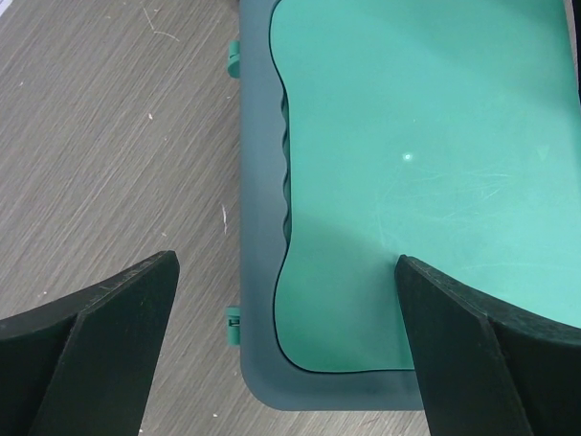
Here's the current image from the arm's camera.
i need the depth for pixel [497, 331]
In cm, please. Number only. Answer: 7.8
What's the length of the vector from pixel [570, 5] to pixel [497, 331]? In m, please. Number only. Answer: 0.168
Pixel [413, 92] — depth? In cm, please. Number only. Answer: 16.2
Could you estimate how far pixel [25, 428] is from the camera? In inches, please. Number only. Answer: 2.7
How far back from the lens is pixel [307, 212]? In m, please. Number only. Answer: 0.159
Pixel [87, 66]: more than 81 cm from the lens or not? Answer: No.
